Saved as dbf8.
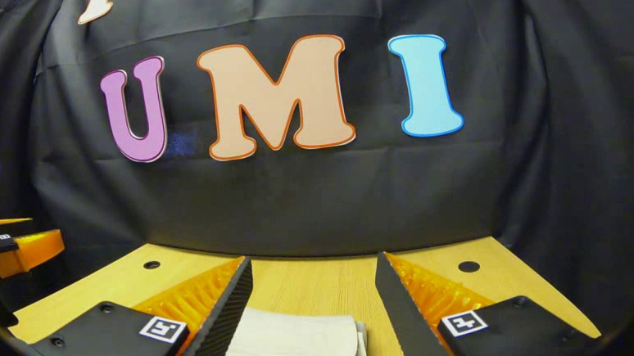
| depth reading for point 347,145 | 57.0cm |
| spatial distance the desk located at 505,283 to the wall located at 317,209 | 49.1cm |
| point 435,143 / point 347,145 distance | 20.7cm |
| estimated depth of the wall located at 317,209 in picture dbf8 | 62.0cm |
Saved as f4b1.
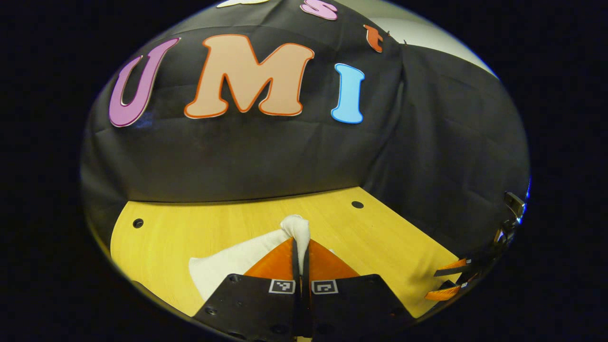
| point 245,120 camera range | 38.0cm |
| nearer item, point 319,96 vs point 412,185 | point 319,96 |
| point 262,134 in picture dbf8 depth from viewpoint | 56.7cm |
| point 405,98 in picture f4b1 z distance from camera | 57.4cm |
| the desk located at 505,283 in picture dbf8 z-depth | 41.8cm |
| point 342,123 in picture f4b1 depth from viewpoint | 51.2cm |
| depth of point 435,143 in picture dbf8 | 55.9cm |
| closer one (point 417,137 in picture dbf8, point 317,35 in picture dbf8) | point 317,35 in picture dbf8 |
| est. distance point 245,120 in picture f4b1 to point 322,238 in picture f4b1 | 45.3cm |
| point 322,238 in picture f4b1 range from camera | 42.7cm |
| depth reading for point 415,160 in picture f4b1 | 69.1cm |
